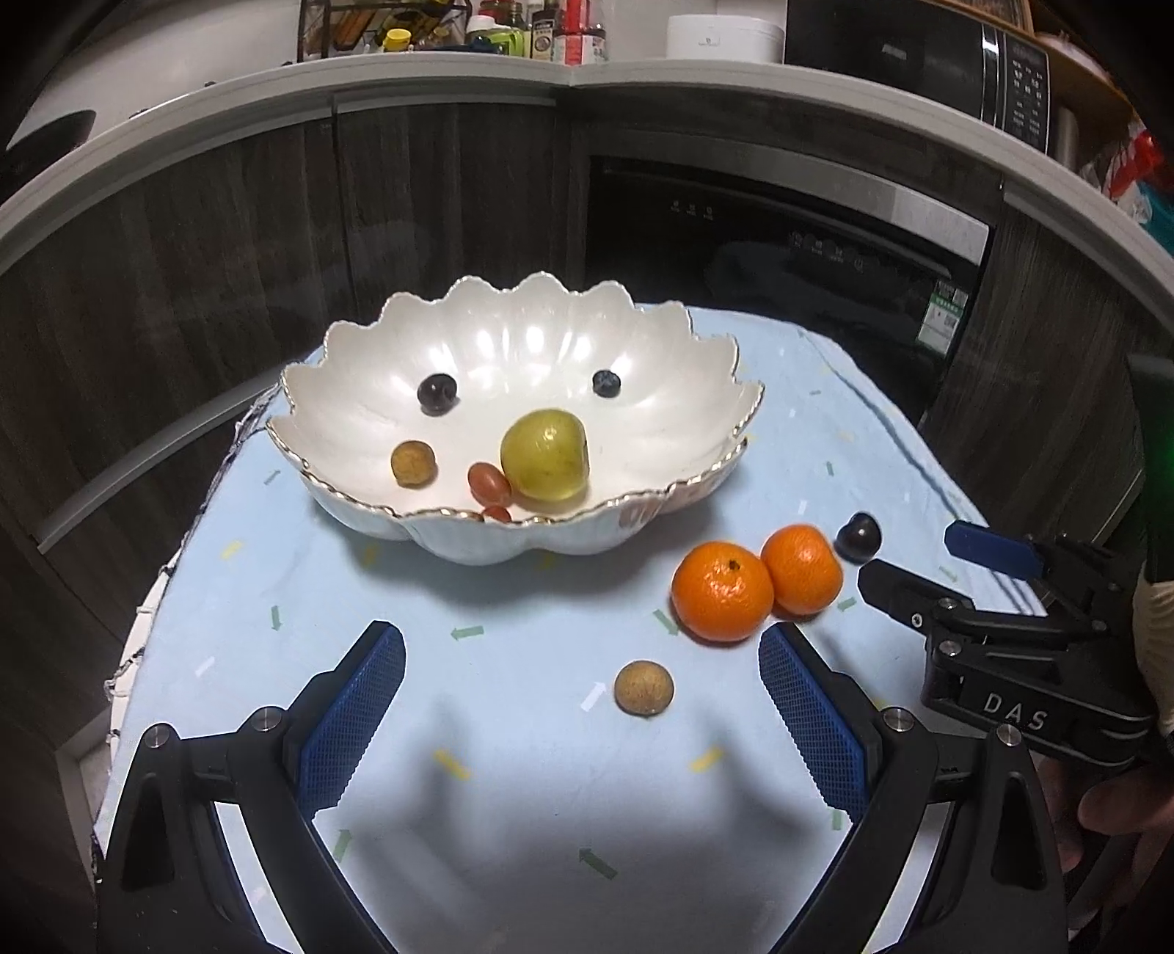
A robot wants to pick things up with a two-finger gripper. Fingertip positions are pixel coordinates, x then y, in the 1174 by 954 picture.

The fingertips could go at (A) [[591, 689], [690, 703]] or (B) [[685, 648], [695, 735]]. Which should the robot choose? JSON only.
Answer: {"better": "A", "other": "slips"}

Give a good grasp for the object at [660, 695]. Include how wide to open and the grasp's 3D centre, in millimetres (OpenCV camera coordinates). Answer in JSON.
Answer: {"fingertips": [[641, 651], [641, 741]], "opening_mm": 41, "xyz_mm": [25, 79, 168]}

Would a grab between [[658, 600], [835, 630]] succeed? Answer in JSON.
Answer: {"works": true}

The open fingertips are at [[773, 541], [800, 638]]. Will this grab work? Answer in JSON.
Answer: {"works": true}

